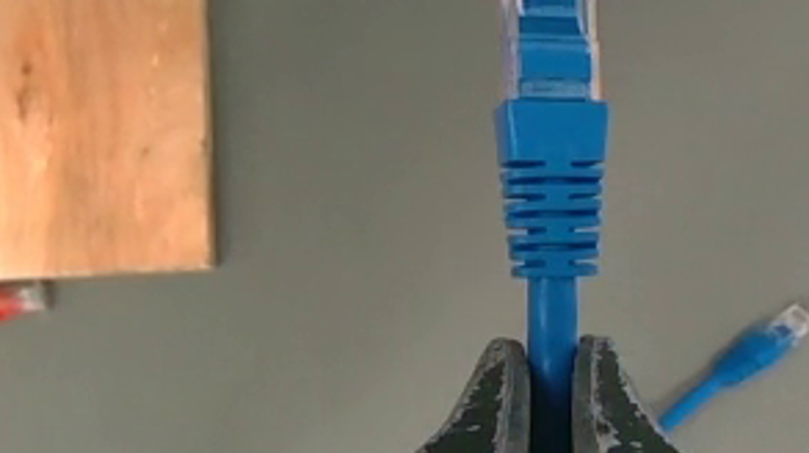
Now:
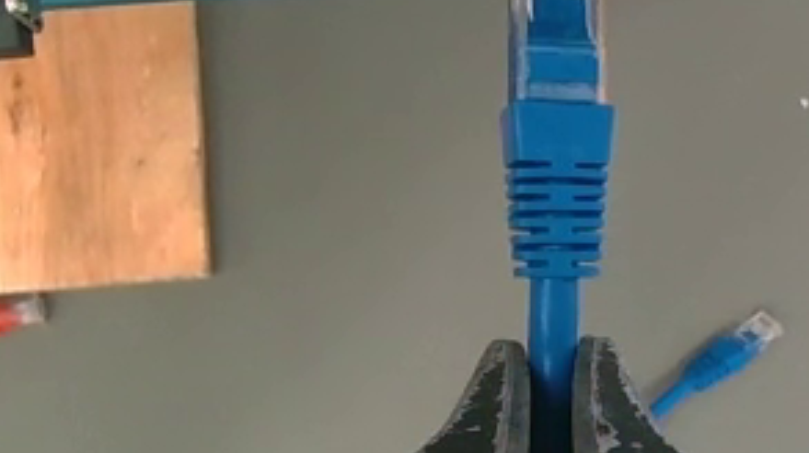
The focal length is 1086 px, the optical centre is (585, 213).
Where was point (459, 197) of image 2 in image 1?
[467, 194]
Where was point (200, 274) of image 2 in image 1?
[203, 266]
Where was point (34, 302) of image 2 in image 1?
[36, 289]
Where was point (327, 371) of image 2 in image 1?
[328, 367]
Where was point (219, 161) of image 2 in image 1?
[225, 152]
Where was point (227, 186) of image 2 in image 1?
[233, 177]
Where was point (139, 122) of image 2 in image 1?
[145, 111]
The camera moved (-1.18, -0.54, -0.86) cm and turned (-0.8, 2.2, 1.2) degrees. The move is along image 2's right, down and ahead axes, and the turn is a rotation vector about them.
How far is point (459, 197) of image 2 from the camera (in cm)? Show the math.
Same point in image 1: (467, 194)
Lens distortion: small
Corrected for the turn = (467, 194) rotated by (0.8, -2.2, -1.2) degrees = (424, 182)
Disparity in x = 424 − 459 = -35 px
Pixels from centre = 424 − 585 = -161 px
Depth = (focal length × move right − pixels from centre × move ahead) / disparity = (1086 × (-1.18) − (-161) × (-0.86)) / (-35) = (-1281.48 − 138.46) / (-35) = -1419.94 / (-35) = 40.6 cm
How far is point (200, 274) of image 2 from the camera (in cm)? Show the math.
Same point in image 1: (203, 266)
Lens distortion: small
Corrected for the turn = (203, 266) rotated by (0.8, -2.2, -1.2) degrees = (157, 260)
Disparity in x = 157 − 200 = -43 px
Pixels from centre = 157 − 585 = -428 px
Depth = (focal length × move right − pixels from centre × move ahead) / disparity = (1086 × (-1.18) − (-428) × (-0.86)) / (-43) = (-1281.48 − 368.08) / (-43) = -1649.56 / (-43) = 38.4 cm
